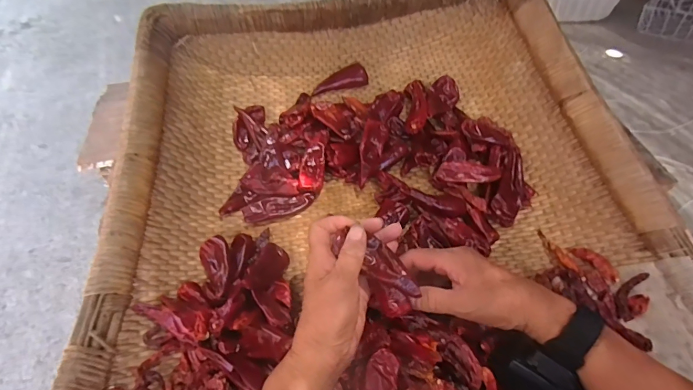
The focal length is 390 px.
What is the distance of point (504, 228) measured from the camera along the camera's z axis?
49.2 cm

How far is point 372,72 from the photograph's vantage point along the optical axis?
0.633m

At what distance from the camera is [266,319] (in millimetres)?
388

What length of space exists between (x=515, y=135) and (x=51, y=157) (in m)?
1.392

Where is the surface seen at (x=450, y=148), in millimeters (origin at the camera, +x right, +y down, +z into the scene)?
(141, -64, 534)

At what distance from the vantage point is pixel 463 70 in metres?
0.610

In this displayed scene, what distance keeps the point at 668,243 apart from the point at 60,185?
56.17 inches

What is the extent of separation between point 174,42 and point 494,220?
1.620 feet

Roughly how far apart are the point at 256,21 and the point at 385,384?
48.8 cm

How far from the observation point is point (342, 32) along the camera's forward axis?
59.0cm

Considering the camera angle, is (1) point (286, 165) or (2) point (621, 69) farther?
(2) point (621, 69)

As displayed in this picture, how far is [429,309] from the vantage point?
35.1 centimetres

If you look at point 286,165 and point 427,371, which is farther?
point 286,165

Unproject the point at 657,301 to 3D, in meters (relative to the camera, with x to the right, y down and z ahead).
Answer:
(0.313, 0.108, 0.409)

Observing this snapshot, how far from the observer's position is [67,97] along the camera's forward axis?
144.0 centimetres

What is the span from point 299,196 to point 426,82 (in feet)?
0.944

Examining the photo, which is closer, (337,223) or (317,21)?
(337,223)

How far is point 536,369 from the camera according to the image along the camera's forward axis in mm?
339

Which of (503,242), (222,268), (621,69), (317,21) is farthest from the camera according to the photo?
(621,69)

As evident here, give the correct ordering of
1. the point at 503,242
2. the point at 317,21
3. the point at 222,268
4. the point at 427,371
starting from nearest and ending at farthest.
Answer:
the point at 427,371 < the point at 222,268 < the point at 503,242 < the point at 317,21

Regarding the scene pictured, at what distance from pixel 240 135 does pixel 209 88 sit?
3.80 inches

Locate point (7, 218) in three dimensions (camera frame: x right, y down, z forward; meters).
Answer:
(-1.000, 0.068, 1.096)

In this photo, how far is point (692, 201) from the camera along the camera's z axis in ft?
3.689
